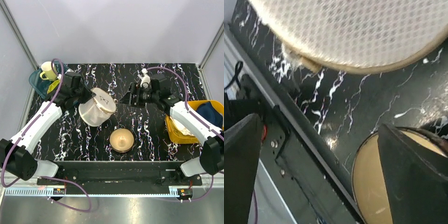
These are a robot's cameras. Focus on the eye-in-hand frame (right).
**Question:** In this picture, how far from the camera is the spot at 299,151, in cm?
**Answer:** I'd say 50.2 cm.

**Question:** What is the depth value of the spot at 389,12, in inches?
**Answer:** Its depth is about 6.9 in.

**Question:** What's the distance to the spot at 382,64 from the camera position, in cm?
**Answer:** Depth: 17.9 cm.

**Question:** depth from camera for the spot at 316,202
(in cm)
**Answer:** Approximately 47.7 cm.

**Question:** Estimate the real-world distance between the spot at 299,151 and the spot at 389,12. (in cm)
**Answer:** 36.4 cm or so.

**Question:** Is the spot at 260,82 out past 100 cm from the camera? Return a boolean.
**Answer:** false

